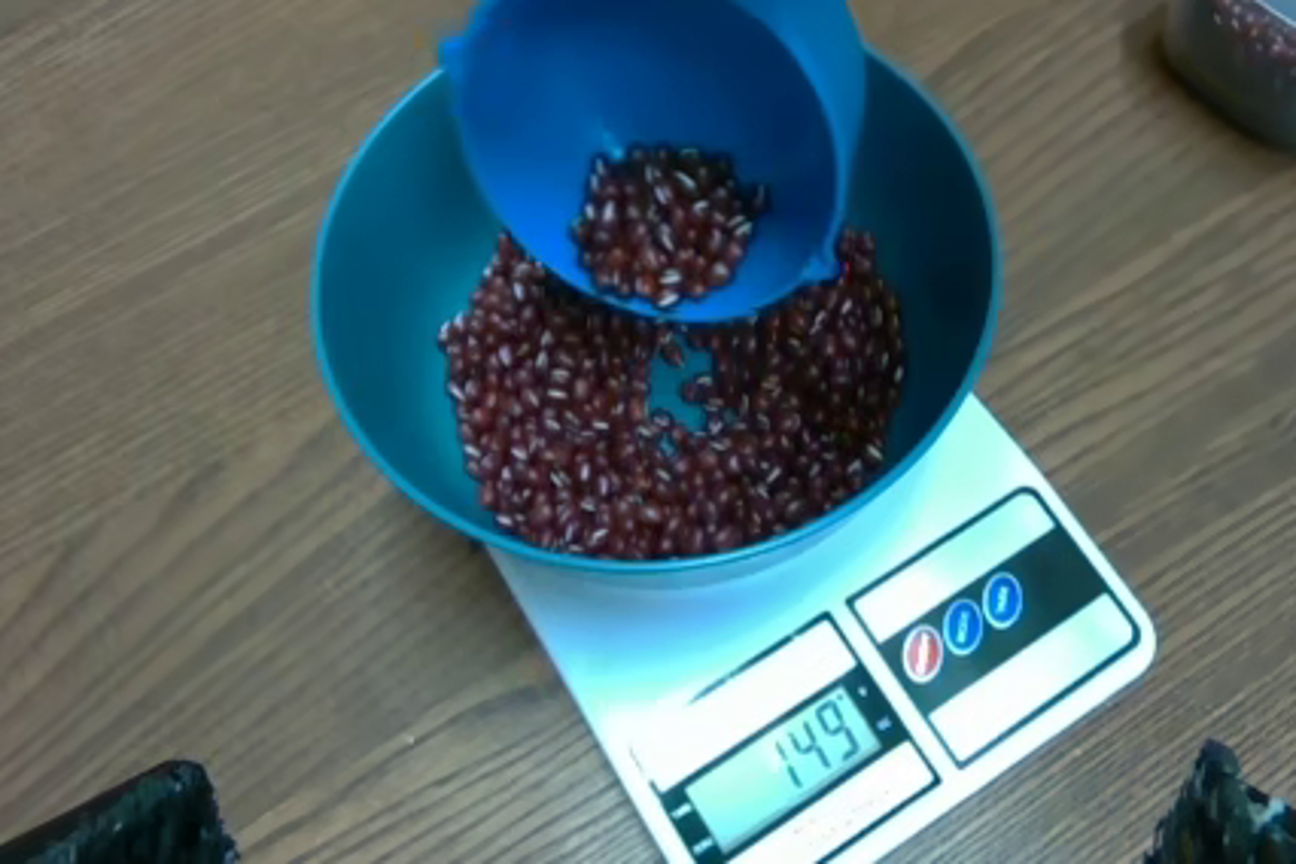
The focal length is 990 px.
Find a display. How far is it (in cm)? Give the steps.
Position in the image: (816, 743)
Edges: (704, 819), (861, 715)
Apparent size = sqrt((861 - 704)^2 + (819 - 715)^2) = 188 px
True size ≈ 5.1 cm
Distance from the camera = focal length * true size / apparent size = 990 * 5.1 / 188 = 26.9 cm
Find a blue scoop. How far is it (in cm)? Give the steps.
Position in the image: (649, 41)
Edges: (452, 80), (853, 152)
Apparent size = sqrt((853 - 452)^2 + (152 - 80)^2) = 407 px
True size ≈ 8.4 cm
Distance from the camera = focal length * true size / apparent size = 990 * 8.4 / 407 = 20.4 cm
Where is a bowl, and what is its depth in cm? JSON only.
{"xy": [412, 226], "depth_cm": 27.5}
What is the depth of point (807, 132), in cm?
19.4
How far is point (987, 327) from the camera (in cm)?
22.7
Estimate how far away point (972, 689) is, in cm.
27.8
